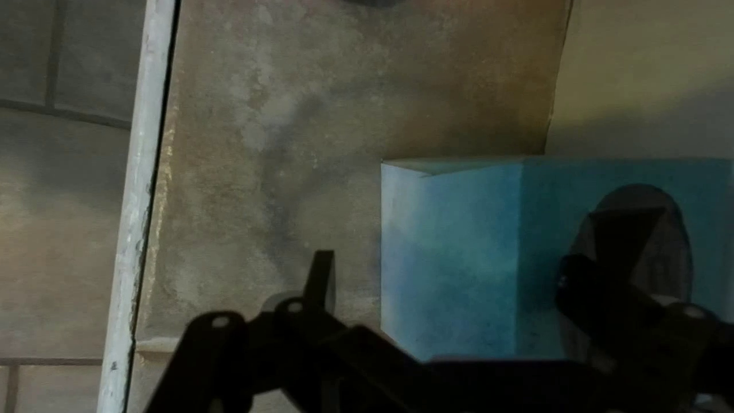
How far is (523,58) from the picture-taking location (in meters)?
0.29

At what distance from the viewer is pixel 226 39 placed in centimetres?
22.3

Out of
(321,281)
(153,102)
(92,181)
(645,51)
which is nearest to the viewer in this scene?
(321,281)

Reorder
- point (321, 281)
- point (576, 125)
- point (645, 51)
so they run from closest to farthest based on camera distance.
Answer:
point (321, 281), point (645, 51), point (576, 125)

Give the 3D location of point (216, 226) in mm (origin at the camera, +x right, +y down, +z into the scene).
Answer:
(-84, 9, 232)

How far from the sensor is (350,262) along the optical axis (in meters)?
0.26

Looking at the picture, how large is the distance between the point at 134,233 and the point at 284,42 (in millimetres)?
131

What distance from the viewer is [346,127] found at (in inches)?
9.89

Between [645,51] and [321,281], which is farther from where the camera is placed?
[645,51]

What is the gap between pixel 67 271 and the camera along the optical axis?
0.53 meters

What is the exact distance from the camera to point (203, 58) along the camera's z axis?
220 millimetres

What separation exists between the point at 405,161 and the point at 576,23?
0.541ft

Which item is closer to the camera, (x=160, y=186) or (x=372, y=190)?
(x=160, y=186)

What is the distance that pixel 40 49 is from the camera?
49.0cm

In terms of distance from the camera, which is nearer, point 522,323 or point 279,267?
point 522,323

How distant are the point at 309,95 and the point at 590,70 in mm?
187

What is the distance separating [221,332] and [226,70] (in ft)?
0.54

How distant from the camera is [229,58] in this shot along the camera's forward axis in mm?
225

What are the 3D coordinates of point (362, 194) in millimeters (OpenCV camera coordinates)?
(-4, -10, 259)

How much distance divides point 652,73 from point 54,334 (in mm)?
669

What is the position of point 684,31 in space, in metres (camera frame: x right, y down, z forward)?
(0.169, -0.096, 0.226)

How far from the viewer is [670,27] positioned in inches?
9.22

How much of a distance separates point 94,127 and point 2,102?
0.306ft
